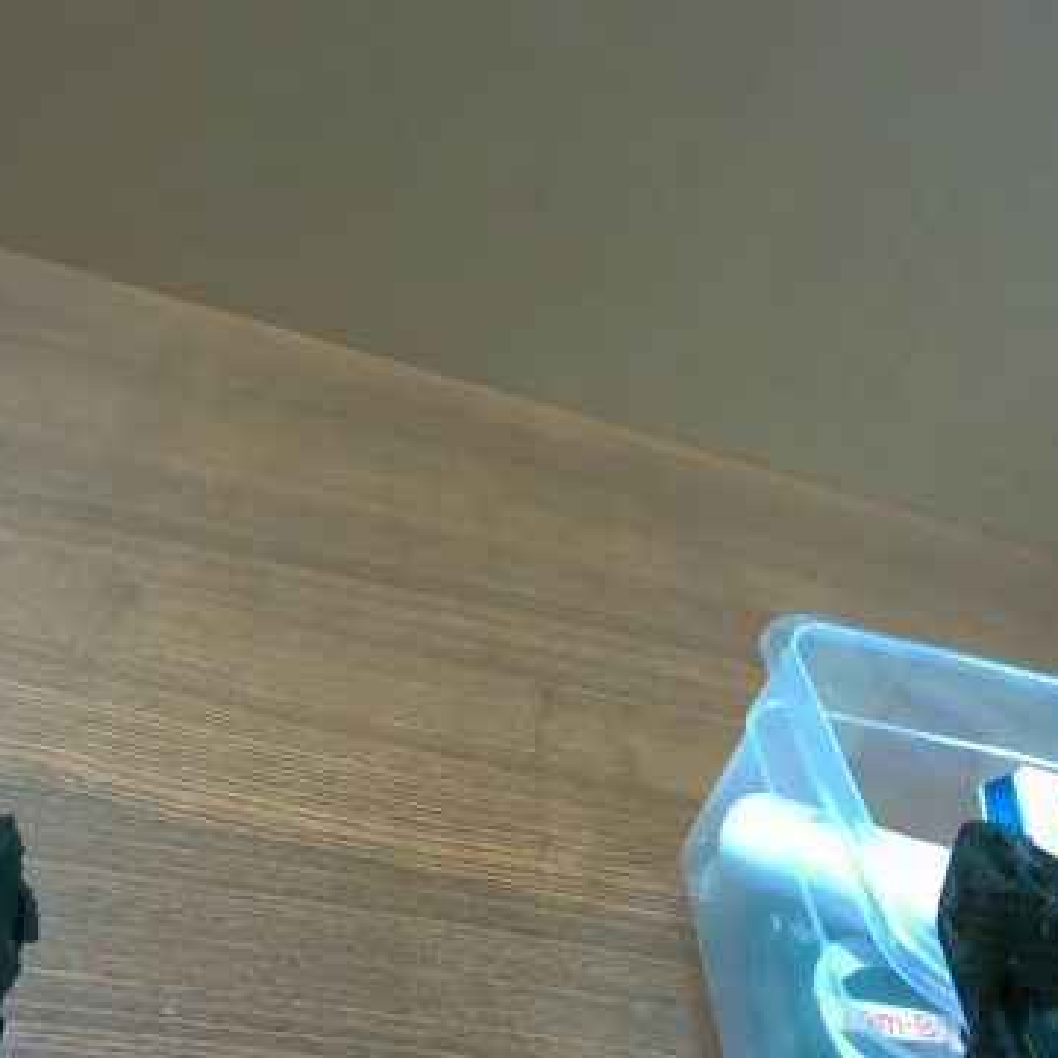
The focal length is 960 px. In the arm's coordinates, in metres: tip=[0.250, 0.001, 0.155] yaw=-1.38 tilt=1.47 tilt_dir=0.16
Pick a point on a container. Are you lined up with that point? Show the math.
Container: pixel (894, 721)
Spot straight below the gripper: below the picture
Error right in the picture ≈ 0.170 m
Error up in the picture ≈ 0.171 m
Picture right, in the arm's axes = (cos(yaw), sin(yaw)) = (cos(-1.38), sin(-1.38)) = (0.190, -0.982)
Picture up, in the arm's axes = (-sin(yaw), cos(yaw)) = (0.982, 0.190)
Move = error right × picture right + error up × picture up = 0.170 × (0.190, -0.982) + 0.171 × (0.982, 0.190) = (0.200, -0.134) m
New position = tip + move = (0.250, 0.001) + (0.200, -0.134) = (0.450, -0.133) m
Distance to move = √(0.200² + (-0.134)²) = 0.241 m
Lined up (within 0.02 m)? 0.241 ≥ 0.02, so no
